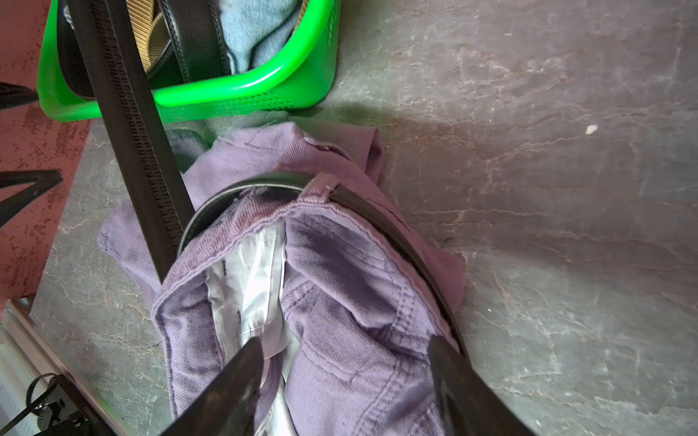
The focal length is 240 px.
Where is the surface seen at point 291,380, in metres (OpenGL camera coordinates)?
(-0.039, -0.112, -0.178)

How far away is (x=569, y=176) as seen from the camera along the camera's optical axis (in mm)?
181

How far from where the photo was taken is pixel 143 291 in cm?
31.7

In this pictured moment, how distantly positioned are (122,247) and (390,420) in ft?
1.18

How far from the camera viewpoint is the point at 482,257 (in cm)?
19.4

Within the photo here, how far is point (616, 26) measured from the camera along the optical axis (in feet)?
0.60

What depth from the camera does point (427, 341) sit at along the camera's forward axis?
6.28 inches

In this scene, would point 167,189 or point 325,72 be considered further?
point 325,72

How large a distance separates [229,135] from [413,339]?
0.691 feet

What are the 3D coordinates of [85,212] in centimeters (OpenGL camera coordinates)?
(-43.2, 0.5, -40.6)

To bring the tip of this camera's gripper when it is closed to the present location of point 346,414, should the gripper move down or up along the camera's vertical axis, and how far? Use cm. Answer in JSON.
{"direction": "down", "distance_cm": 7.2}

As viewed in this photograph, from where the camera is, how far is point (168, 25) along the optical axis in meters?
0.19

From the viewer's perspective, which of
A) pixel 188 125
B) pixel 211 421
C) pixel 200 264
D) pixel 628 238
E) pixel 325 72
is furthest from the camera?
pixel 188 125

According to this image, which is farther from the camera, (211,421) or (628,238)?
(628,238)

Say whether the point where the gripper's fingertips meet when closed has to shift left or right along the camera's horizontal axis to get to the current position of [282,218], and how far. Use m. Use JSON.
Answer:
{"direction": "left", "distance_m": 0.031}

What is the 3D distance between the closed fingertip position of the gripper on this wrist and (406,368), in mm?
86

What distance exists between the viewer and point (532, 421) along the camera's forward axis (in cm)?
17.2

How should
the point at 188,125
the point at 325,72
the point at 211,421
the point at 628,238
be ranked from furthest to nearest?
the point at 188,125, the point at 325,72, the point at 628,238, the point at 211,421

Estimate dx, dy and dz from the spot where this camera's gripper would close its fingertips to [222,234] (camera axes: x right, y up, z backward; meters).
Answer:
(-0.066, 0.041, -0.035)

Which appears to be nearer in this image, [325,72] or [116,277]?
[325,72]

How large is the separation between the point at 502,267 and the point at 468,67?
0.16 metres

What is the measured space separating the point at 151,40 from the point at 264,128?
16.7cm

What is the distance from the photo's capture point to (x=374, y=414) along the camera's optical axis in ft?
0.52

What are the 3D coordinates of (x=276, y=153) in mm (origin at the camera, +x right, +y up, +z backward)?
(-56, 47, -199)

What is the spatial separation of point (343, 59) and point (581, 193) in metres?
0.24

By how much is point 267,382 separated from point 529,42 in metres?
0.33

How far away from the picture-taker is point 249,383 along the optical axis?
8.3 centimetres
